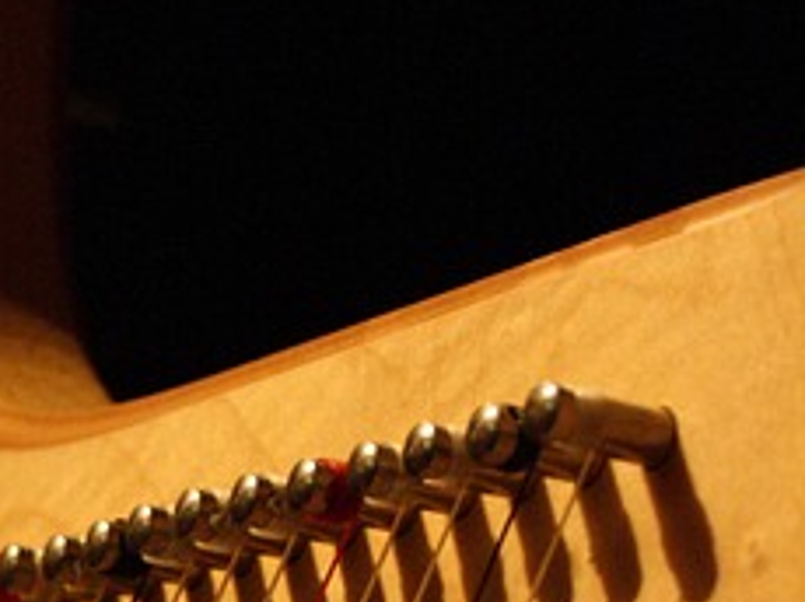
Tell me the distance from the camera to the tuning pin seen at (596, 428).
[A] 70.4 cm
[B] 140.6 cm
[A]
